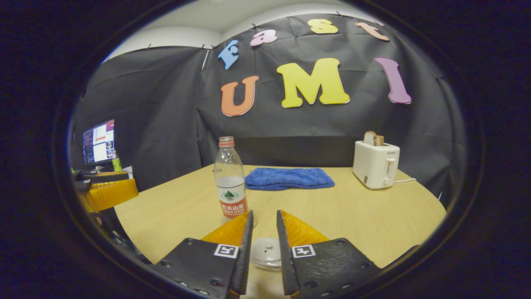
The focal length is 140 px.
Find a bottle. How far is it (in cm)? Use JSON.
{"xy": [229, 175], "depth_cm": 24.4}
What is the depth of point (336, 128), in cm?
55.5
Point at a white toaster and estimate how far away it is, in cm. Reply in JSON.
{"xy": [375, 166], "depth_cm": 32.9}
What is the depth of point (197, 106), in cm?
87.9
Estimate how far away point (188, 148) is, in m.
0.913
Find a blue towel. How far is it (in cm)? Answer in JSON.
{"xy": [266, 179], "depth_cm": 53.5}
